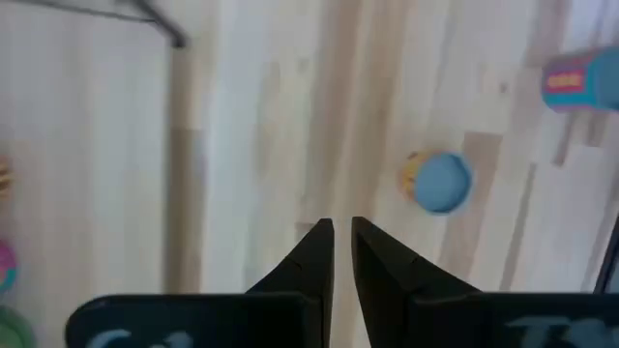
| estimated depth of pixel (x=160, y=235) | 0.263 m |
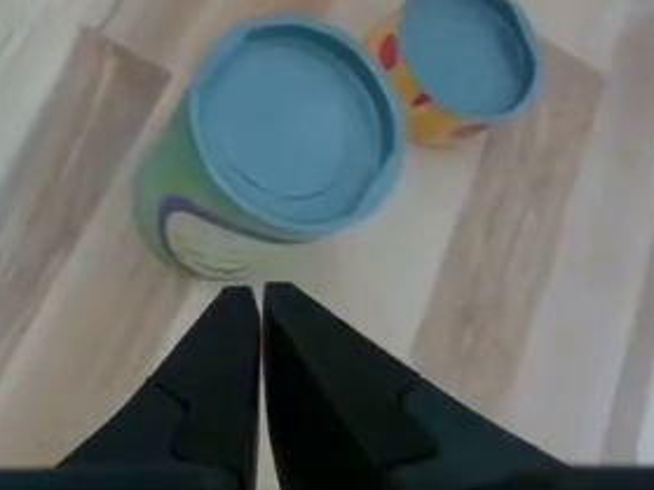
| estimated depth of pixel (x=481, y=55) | 0.322 m |
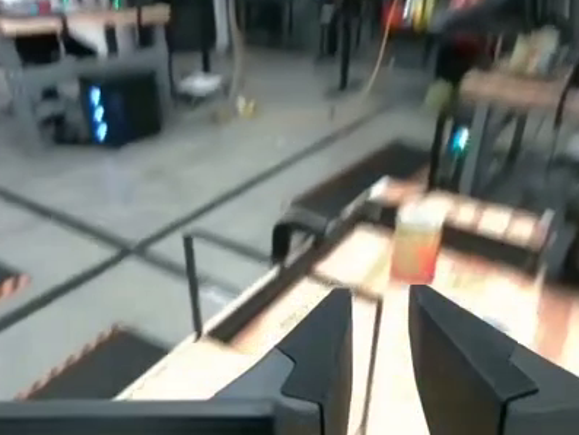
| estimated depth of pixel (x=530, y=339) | 0.573 m |
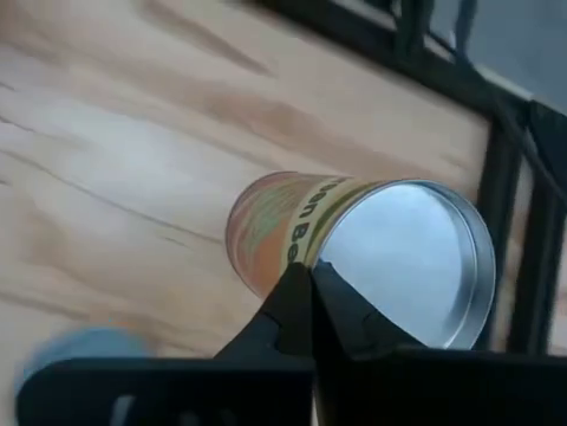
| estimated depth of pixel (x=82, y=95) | 0.237 m |
